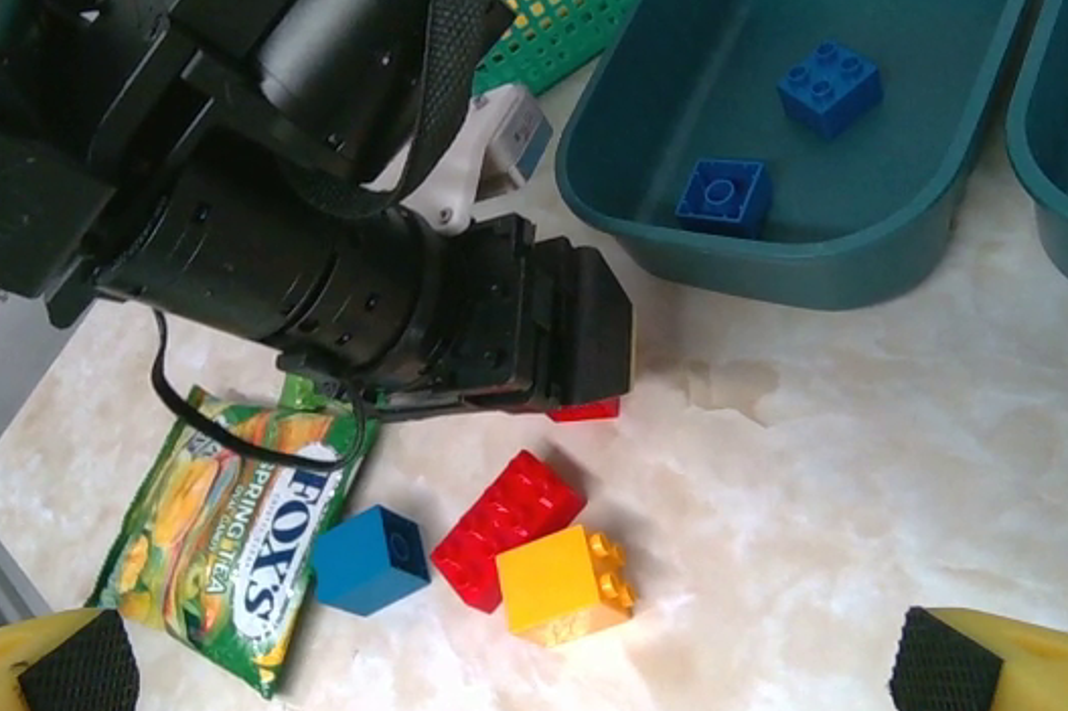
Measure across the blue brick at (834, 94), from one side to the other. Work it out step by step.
Real span ≈ 3.6 cm
Opposite edges: (805, 60), (855, 118)
Span in the image = √((855 - 805)² + (118 - 60)²) = 77 px
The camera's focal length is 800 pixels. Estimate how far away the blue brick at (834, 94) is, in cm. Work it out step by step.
Depth = focal length × real span / span in the image = 800 × 3.6 / 77 = 37.4 cm
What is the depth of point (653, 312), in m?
0.370
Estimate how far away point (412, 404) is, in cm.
27.7
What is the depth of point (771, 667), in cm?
27.8
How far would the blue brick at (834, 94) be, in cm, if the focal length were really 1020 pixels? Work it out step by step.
Depth = focal length × real span / span in the image = 1020 × 3.6 / 77 = 47.7 cm
